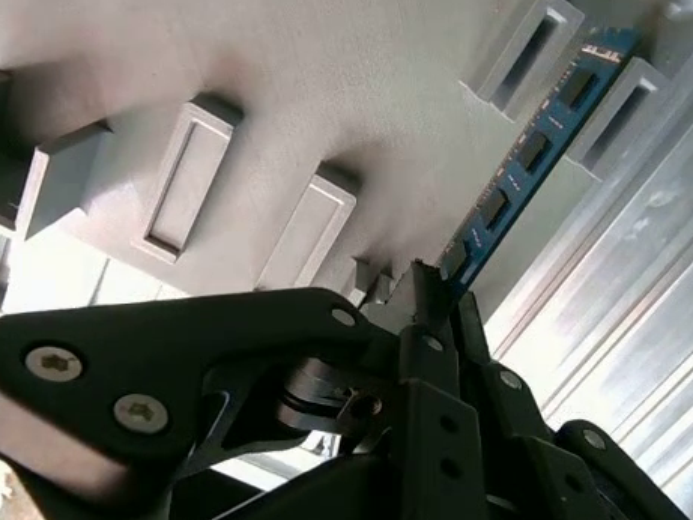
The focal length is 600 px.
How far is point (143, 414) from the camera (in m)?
0.076
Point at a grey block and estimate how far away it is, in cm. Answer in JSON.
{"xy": [206, 122], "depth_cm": 19.7}
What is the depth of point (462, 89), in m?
0.202
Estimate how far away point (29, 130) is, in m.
0.209
